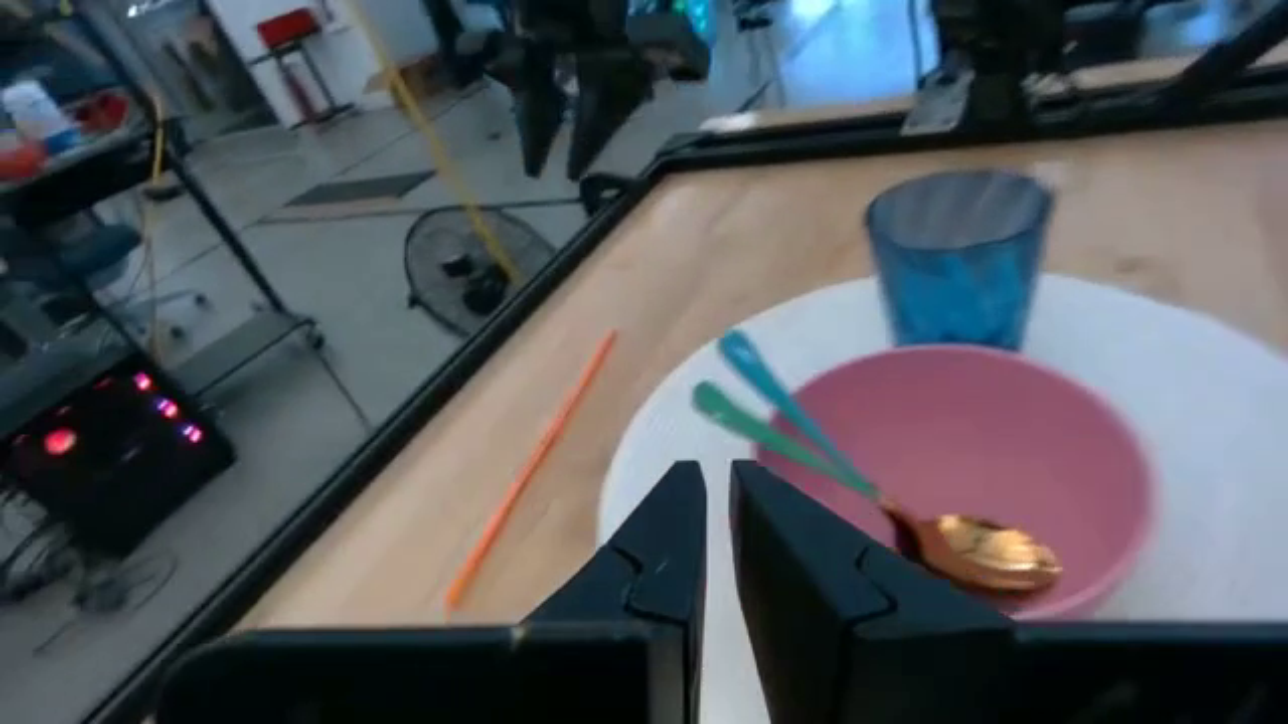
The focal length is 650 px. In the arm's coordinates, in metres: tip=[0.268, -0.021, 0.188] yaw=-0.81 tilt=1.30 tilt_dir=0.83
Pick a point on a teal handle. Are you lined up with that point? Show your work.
Teal handle: pixel (713, 403)
Where the gripper would land if lowered vertically: below the image
Offset right in the image ~ -0.007 m
Offset up in the image ~ 0.153 m
Image right, in the arm's axes = (cos(yaw), sin(yaw)) = (cos(-0.81), sin(-0.81)) = (0.689, -0.724)
Image up, in the arm's axes = (-sin(yaw), cos(yaw)) = (0.724, 0.689)
Move = offset right * image right + offset up * image up = -0.007 * (0.689, -0.724) + 0.153 * (0.724, 0.689) = (0.106, 0.110) m
Goal = tip + move = (0.268, -0.021) + (0.106, 0.110) = (0.374, 0.089) m
Distance to move = sqrt(0.106**2 + 0.110**2) = 0.153 m
Lined up (within 0.02 m)? 0.153 >= 0.02, so no
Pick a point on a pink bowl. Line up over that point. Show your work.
Pink bowl: pixel (977, 435)
Where the gripper would land if lowered vertically: below the image
Offset right in the image ~ 0.112 m
Offset up in the image ~ 0.152 m
Image right, in the arm's axes = (cos(yaw), sin(yaw)) = (cos(-0.81), sin(-0.81)) = (0.689, -0.724)
Image up, in the arm's axes = (-sin(yaw), cos(yaw)) = (0.724, 0.689)
Move = offset right * image right + offset up * image up = 0.112 * (0.689, -0.724) + 0.152 * (0.724, 0.689) = (0.187, 0.024) m
Goal = tip + move = (0.268, -0.021) + (0.187, 0.024) = (0.455, 0.003) m
Distance to move = sqrt(0.187**2 + 0.024**2) = 0.189 m
Lined up before the move (within 0.02 m)? 0.189 >= 0.02, so no
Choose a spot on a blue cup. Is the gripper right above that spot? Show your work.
Blue cup: pixel (958, 220)
Where the gripper would land if lowered vertically: below the image
Offset right in the image ~ 0.141 m
Offset up in the image ~ 0.261 m
Image right, in the arm's axes = (cos(yaw), sin(yaw)) = (cos(-0.81), sin(-0.81)) = (0.689, -0.724)
Image up, in the arm's axes = (-sin(yaw), cos(yaw)) = (0.724, 0.689)
Move = offset right * image right + offset up * image up = 0.141 * (0.689, -0.724) + 0.261 * (0.724, 0.689) = (0.286, 0.078) m
Goal = tip + move = (0.268, -0.021) + (0.286, 0.078) = (0.554, 0.057) m
Distance to move = sqrt(0.286**2 + 0.078**2) = 0.296 m
Lined up (within 0.02 m)? 0.296 >= 0.02, so no
